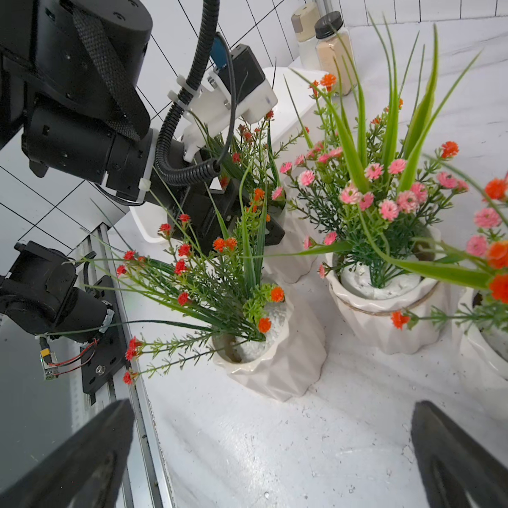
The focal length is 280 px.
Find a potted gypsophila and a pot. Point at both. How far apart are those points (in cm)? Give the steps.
Potted gypsophila: at (407, 186), depth ≈ 14.8 cm
Pot: at (280, 374), depth ≈ 22.2 cm
Offset across the image ≈ 13.7 cm
Depth offset = 22.2 - 14.8 = 7.4 cm
Total distance = sqrt(offset across the image^2 + depth offset^2) = sqrt(13.7^2 + 7.4^2) = 15.6 cm
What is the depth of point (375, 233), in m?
0.16
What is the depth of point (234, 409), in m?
0.28
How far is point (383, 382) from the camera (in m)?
0.24
